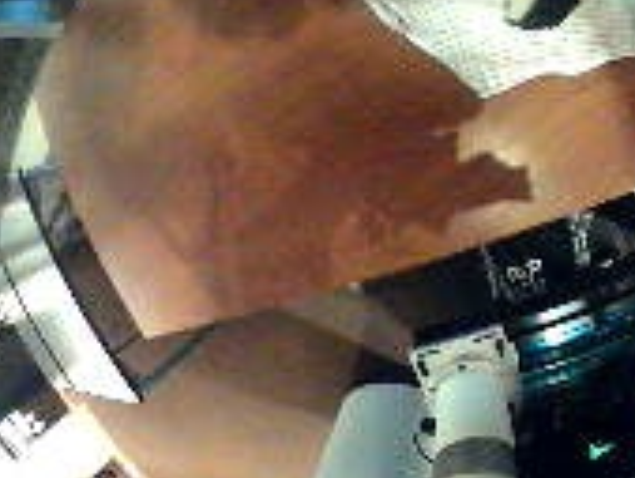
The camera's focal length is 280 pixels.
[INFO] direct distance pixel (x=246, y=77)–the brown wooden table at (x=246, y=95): 2 cm
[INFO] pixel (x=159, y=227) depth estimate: 37 cm
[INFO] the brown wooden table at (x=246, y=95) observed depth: 28 cm
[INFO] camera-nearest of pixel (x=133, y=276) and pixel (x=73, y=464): pixel (x=133, y=276)
